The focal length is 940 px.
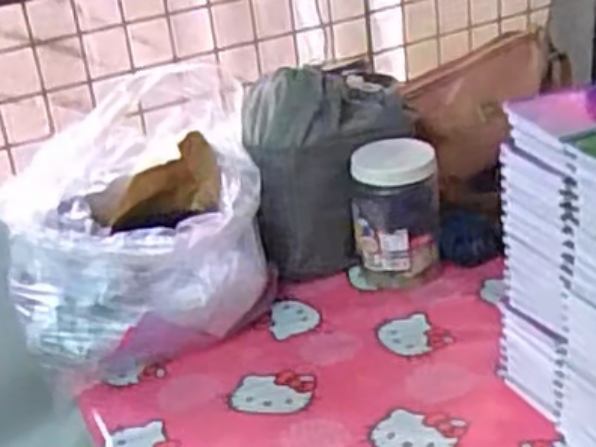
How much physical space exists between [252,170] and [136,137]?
13.6 centimetres

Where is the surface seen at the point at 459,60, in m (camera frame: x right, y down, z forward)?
(0.221, -0.222, 1.282)

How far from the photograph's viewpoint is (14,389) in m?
1.134

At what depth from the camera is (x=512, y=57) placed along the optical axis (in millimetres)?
1262

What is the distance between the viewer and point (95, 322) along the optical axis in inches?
38.36

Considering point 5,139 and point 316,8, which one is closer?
point 5,139

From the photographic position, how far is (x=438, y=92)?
1.293 meters

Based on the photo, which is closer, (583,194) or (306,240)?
(583,194)

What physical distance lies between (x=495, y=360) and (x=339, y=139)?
1.008 ft

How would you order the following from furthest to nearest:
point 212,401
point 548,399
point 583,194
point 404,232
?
point 404,232
point 212,401
point 548,399
point 583,194

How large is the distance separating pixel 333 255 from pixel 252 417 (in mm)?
264

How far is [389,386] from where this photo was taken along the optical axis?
3.086ft

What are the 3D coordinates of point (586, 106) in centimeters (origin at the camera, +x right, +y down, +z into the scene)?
(25.3, -10.3, 82.3)

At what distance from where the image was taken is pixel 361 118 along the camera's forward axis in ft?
3.630

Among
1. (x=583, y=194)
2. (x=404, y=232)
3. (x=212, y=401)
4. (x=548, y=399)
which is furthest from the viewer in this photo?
(x=404, y=232)

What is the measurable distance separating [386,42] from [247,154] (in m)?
0.322

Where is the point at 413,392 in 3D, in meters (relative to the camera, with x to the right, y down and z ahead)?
(0.114, 0.166, 0.927)

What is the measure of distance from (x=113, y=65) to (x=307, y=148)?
250 millimetres

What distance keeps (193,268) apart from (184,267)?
0.010m

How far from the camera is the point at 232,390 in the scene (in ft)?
3.139

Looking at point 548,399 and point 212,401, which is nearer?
point 548,399

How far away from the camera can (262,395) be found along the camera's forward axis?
0.944m

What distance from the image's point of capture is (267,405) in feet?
3.062
